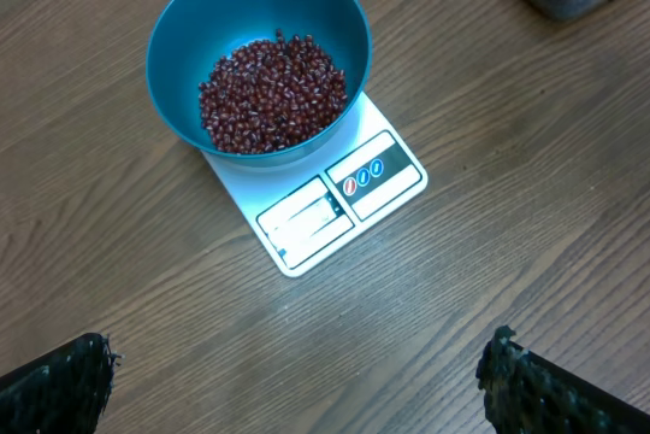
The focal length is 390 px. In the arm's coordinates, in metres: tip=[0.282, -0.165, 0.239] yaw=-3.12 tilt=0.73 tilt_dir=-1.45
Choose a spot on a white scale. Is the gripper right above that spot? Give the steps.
White scale: at (312, 200)
Going straight down, the gripper lands at: (324, 334)
Error right in the image ≈ -0.010 m
Error up in the image ≈ 0.112 m
Image right, in the arm's axes = (cos(yaw), sin(yaw)) = (cos(-3.12), sin(-3.12)) = (-1.000, -0.022)
Image up, in the arm's axes = (-sin(yaw), cos(yaw)) = (0.022, -1.000)
Move = error right × image right + error up × image up = -0.010 × (-1.000, -0.022) + 0.112 × (0.022, -1.000) = (0.012, -0.112) m
Goal = tip + move = (0.282, -0.165) + (0.012, -0.112) = (0.294, -0.277) m
Distance to move = √(0.012² + (-0.112)²) = 0.113 m
Lined up (within 0.02 m)? 0.113 ≥ 0.02, so no
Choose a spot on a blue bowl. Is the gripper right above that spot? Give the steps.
Blue bowl: at (205, 28)
Going straight down, the gripper lands at: (324, 334)
Error right in the image ≈ -0.099 m
Error up in the image ≈ 0.252 m
Image right, in the arm's axes = (cos(yaw), sin(yaw)) = (cos(-3.12), sin(-3.12)) = (-1.000, -0.022)
Image up, in the arm's axes = (-sin(yaw), cos(yaw)) = (0.022, -1.000)
Move = error right × image right + error up × image up = -0.099 × (-1.000, -0.022) + 0.252 × (0.022, -1.000) = (0.105, -0.250) m
Goal = tip + move = (0.282, -0.165) + (0.105, -0.250) = (0.387, -0.415) m
Distance to move = √(0.105² + (-0.250)²) = 0.271 m
Lined up (within 0.02 m)? 0.271 ≥ 0.02, so no
